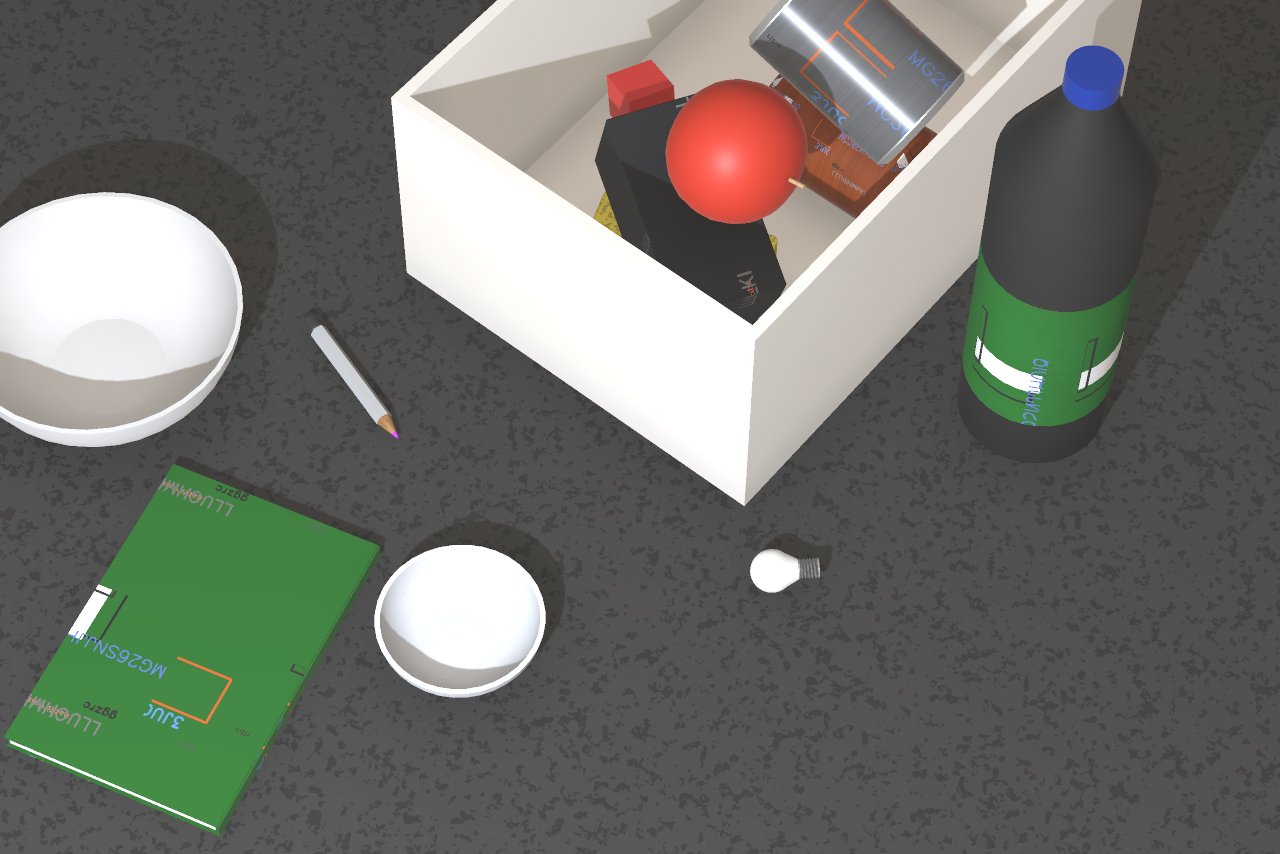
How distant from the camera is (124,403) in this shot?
6.427ft

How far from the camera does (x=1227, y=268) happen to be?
2022 millimetres

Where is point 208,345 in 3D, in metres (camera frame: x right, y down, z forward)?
(-0.254, -0.048, 1.964)

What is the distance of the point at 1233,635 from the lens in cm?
188.4

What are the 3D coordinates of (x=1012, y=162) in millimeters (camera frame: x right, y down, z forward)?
(196, -139, 1758)

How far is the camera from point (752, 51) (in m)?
2.106

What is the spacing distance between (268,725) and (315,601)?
0.082 m

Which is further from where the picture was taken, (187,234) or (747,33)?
(747,33)

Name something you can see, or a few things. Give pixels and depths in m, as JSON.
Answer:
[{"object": "bulb", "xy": [780, 570], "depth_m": 1.879}, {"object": "pencil", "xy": [349, 373], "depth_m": 1.964}]

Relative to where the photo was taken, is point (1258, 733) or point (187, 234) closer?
point (1258, 733)

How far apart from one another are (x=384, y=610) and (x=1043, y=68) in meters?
0.490

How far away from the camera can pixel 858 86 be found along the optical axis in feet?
6.277

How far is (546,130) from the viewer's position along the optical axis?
2.046 meters

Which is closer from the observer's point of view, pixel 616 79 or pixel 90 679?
pixel 90 679

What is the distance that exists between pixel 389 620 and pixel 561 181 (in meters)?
0.331

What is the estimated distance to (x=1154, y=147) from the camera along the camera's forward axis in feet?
5.818

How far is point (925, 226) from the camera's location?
1.910 m

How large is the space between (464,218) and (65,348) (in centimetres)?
25.9
